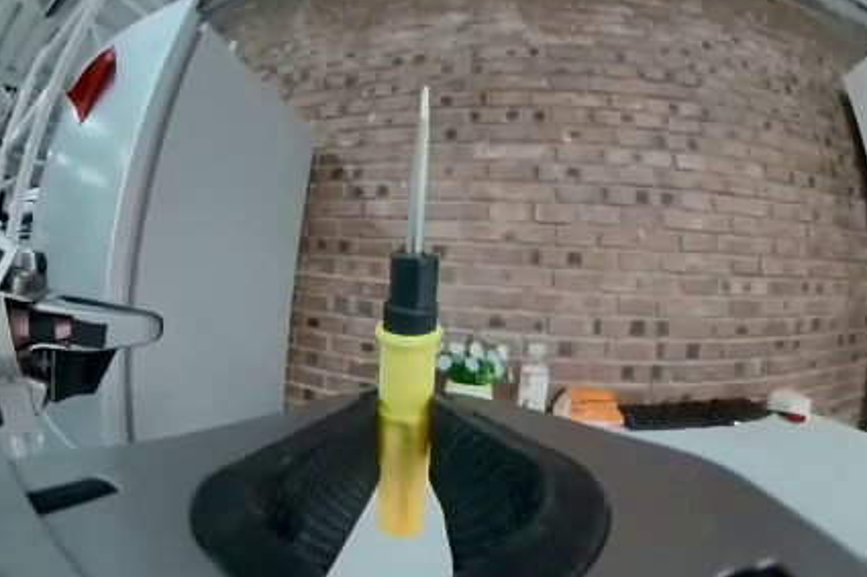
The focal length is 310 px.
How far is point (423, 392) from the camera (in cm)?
10.4
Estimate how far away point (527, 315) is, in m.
0.773
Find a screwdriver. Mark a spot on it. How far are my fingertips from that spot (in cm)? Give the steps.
Where the fingertips would meet: at (386, 392), depth ≈ 10.7 cm
Screwdriver: at (411, 335), depth ≈ 10.3 cm
Ahead = object depth - fingertip depth = 10.3 - 10.7 = -0.4 cm
Right of the fingertips ≈ 0.9 cm
Down from the fingertips ≈ -2.3 cm
Straight-line distance = √(ahead² + right² + down²) = √((-0.4)² + 0.9² + (-2.3)²) = 2.5 cm
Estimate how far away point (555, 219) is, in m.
0.787
